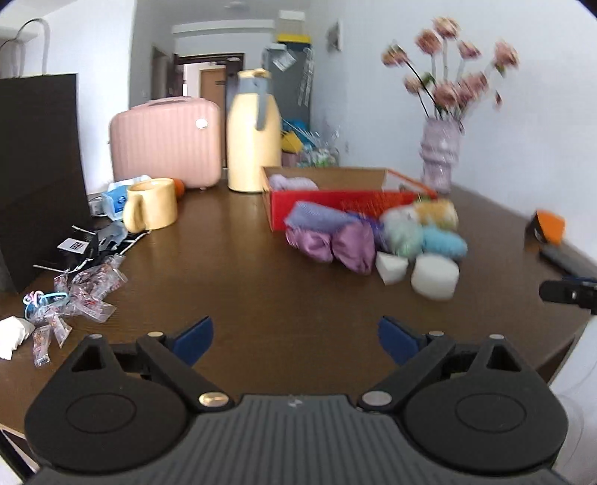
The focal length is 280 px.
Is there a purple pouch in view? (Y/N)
Y.
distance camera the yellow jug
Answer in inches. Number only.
24.1
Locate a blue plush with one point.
(444, 241)
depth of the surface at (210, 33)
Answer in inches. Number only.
135.4
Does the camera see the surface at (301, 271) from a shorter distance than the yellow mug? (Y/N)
Y.
